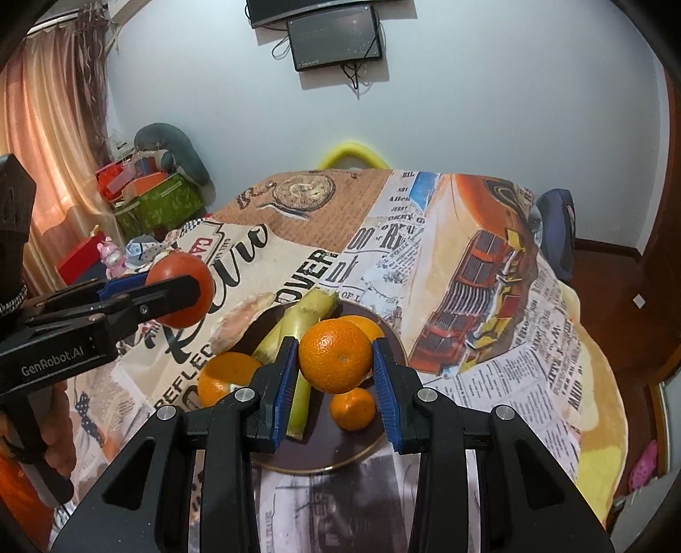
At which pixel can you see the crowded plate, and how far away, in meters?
(362,455), 0.169 meters

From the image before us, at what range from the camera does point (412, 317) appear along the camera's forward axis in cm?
28.1

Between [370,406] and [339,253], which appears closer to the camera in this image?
[370,406]

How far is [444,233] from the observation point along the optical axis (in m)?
0.37

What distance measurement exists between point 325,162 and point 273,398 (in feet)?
4.26

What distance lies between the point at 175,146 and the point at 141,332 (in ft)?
4.43

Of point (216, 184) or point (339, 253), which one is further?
point (216, 184)

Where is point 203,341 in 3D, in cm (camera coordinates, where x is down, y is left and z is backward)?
(7.5, 16.4, -30.0)

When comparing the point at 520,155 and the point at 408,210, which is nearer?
the point at 408,210

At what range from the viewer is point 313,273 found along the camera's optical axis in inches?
14.77

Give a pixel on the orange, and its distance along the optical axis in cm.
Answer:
(334, 355), 10.5 cm

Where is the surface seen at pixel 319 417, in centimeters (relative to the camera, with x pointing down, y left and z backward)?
(12.1, 1.2, -21.3)

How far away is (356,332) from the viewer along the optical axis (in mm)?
113

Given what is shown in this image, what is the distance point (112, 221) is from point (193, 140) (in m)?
0.73

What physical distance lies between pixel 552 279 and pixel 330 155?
113.9 cm

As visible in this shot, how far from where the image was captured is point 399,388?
0.271 ft

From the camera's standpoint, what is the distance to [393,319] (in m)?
0.29

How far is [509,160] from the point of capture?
97.3cm

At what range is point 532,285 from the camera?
28.6 cm
